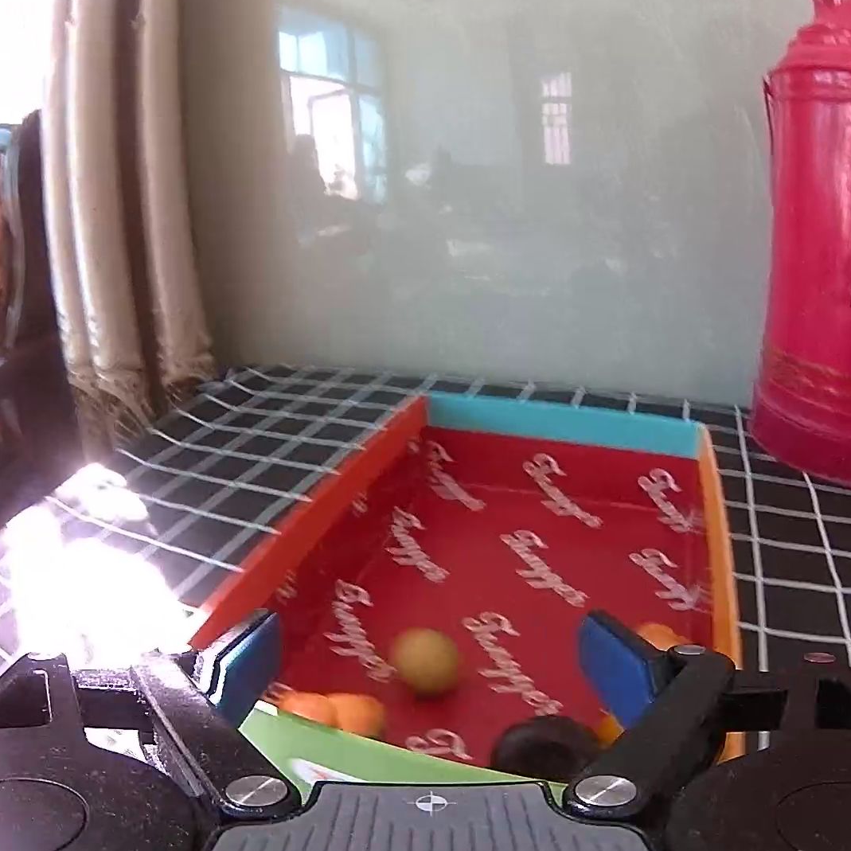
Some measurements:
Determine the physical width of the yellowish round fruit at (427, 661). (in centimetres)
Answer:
2.5 centimetres
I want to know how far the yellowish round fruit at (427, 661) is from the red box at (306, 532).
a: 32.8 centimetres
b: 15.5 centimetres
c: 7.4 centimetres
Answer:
c
